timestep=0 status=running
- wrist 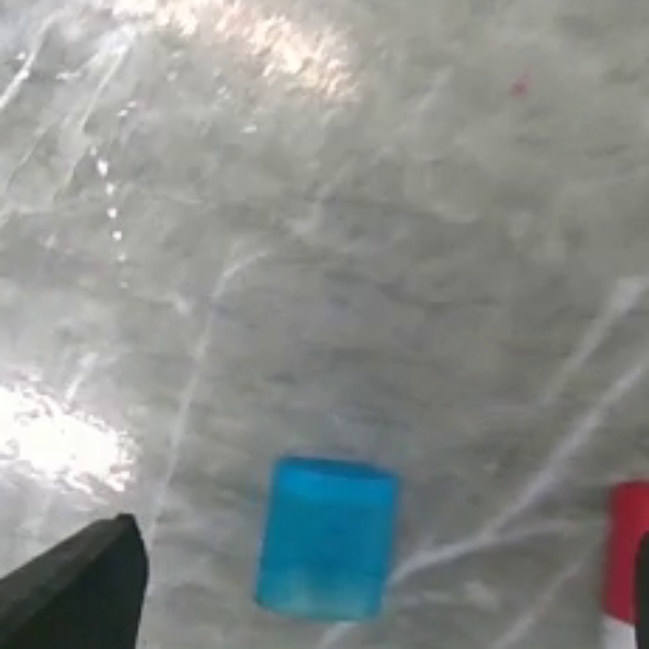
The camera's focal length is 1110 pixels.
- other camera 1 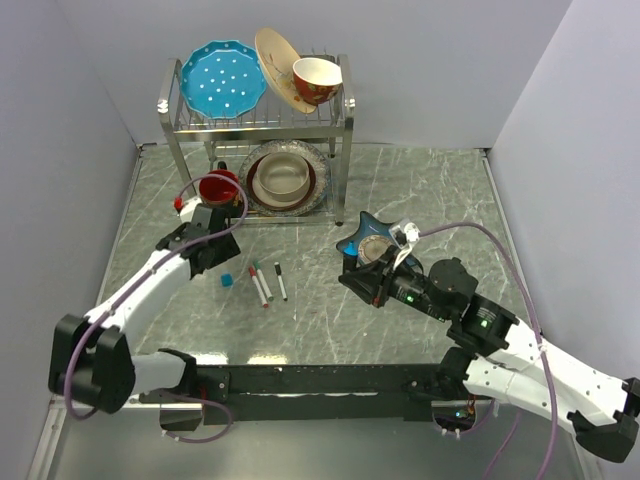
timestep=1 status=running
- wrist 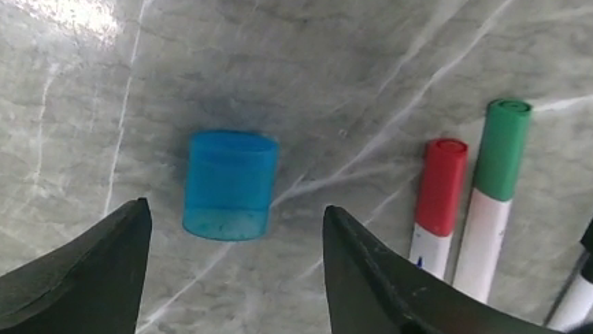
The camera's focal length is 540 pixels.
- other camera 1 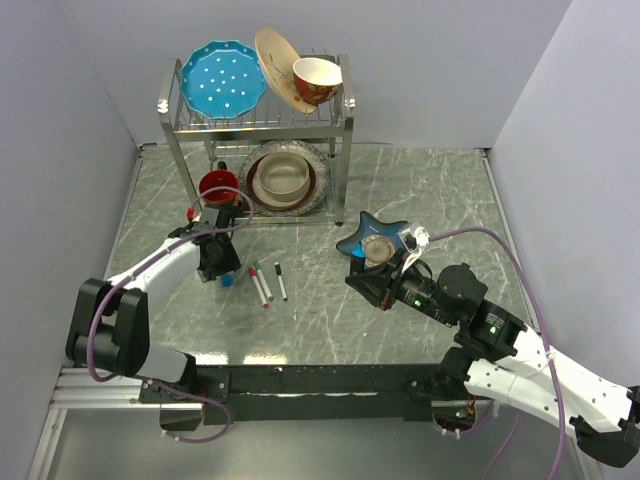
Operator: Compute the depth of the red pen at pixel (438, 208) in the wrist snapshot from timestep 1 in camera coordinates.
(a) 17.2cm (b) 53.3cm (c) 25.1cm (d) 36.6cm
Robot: a
